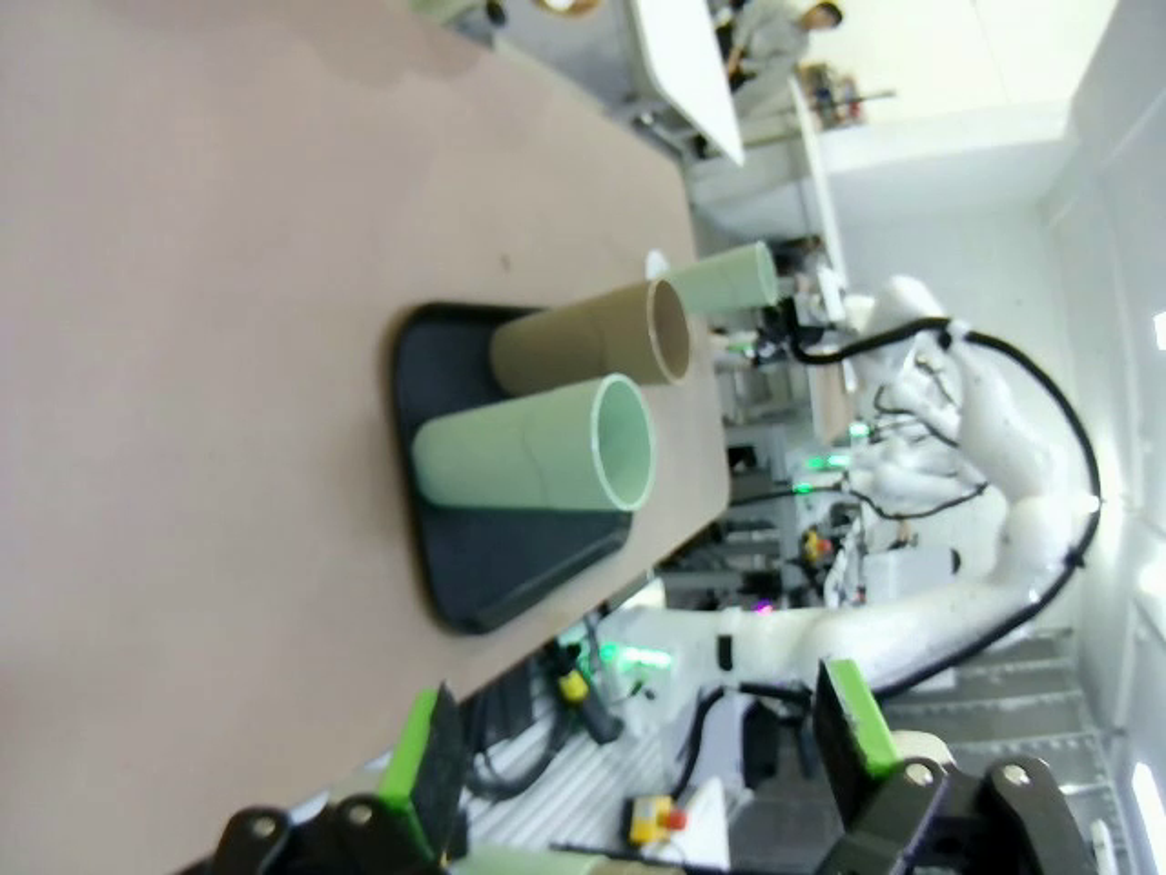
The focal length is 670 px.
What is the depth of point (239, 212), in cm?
35.4
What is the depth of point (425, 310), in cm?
49.1
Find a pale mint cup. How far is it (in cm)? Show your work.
Pixel: (731, 281)
Edge pixels: (716, 256), (730, 311)
Size in the image = √((730 − 716)² + (311 − 256)²) = 57 px
Actual size ≈ 7.5 cm
Depth = focal length × actual size / size in the image = 670 × 7.5 / 57 = 88.2 cm
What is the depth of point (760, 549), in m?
2.62
